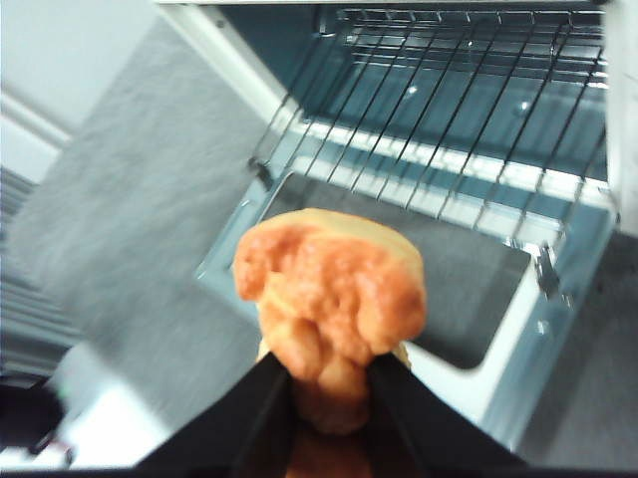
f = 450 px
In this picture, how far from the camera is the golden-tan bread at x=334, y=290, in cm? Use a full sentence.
The depth of the golden-tan bread at x=334, y=290 is 9.4 centimeters.
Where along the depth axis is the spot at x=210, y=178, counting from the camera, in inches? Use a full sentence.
The spot at x=210, y=178 has a depth from the camera of 20.6 inches.
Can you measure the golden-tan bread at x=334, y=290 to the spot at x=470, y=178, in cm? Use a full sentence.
Between the golden-tan bread at x=334, y=290 and the spot at x=470, y=178, the distance is 25.4 centimeters.
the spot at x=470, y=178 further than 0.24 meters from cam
yes
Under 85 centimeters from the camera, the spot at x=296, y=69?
yes
